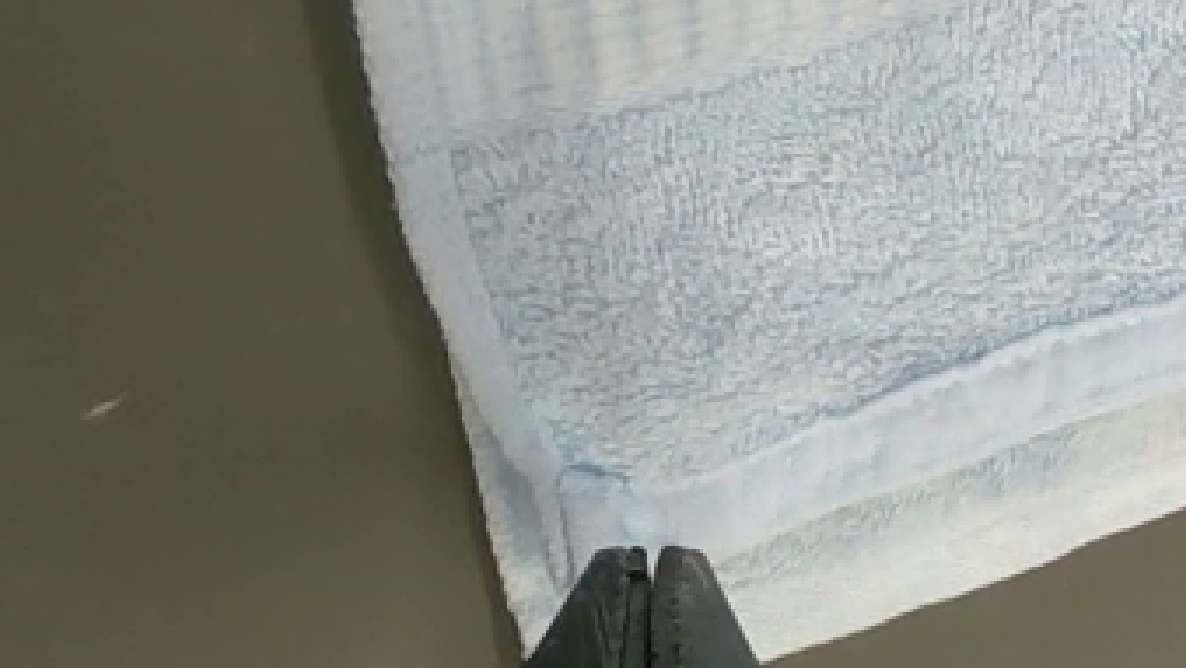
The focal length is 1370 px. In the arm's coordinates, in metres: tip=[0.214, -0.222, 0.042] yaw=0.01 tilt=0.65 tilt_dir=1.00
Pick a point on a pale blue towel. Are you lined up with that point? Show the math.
Pale blue towel: pixel (1009, 92)
Going straight down, the gripper lands at: (573, 497)
Gap right in the picture: about 0.060 m
Gap up in the picture: about 0.046 m
Picture right, in the arm's axes = (cos(yaw), sin(yaw)) = (cos(0.01), sin(0.01)) = (1.000, 0.010)
Picture up, in the arm's axes = (-sin(yaw), cos(yaw)) = (-0.010, 1.000)
Move = gap right * picture right + gap up * picture up = 0.060 * (1.000, 0.010) + 0.046 * (-0.010, 1.000) = (0.060, 0.047) m
Target = tip + move = (0.214, -0.222) + (0.060, 0.047) = (0.274, -0.175) m
Distance to move = sqrt(0.060^2 + 0.047^2) = 0.076 m
Lined up (within 0.02 m)? 0.076 >= 0.02, so no
